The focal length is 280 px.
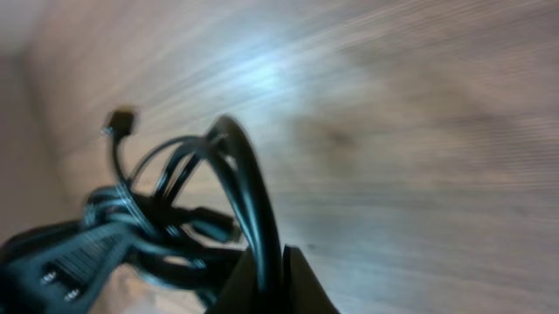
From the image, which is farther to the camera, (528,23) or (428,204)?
(428,204)

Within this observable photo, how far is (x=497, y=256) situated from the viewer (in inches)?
8.77

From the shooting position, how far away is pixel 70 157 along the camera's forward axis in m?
0.64

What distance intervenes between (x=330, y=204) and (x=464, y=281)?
13.1 centimetres

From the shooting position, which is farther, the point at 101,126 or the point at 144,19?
the point at 101,126

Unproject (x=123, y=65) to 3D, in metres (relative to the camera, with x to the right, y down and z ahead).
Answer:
(-0.235, -0.139, 0.431)

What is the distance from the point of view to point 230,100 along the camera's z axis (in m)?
0.33

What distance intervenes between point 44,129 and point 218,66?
0.61 metres

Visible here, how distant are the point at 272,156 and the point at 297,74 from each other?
0.09 meters

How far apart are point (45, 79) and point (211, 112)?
1.631ft

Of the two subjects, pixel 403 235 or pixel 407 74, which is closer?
pixel 407 74

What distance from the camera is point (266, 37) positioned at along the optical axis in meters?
0.28

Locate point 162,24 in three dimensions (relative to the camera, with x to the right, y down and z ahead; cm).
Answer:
(-14.6, -16.9, 36.1)

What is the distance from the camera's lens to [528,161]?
19.7 centimetres

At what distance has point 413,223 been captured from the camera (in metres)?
0.25

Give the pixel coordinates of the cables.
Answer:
(138, 216)

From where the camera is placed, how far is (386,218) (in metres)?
0.27

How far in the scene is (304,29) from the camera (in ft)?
0.85
